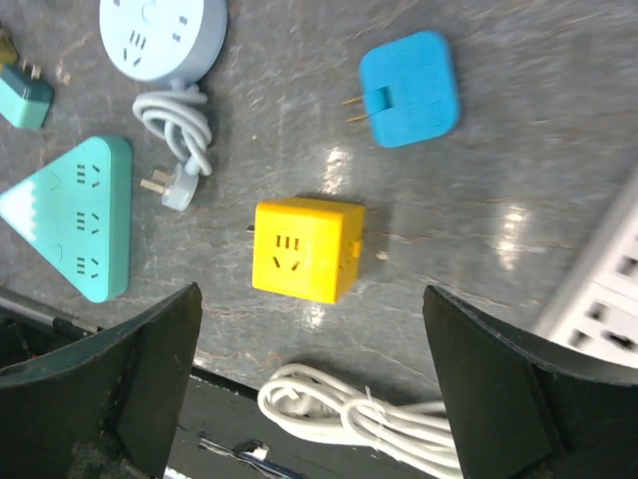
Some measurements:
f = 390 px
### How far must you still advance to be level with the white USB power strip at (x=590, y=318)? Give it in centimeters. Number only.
2.8

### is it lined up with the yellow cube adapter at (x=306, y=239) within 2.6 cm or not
no

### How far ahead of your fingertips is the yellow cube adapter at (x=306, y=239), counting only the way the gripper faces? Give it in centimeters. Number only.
7.7

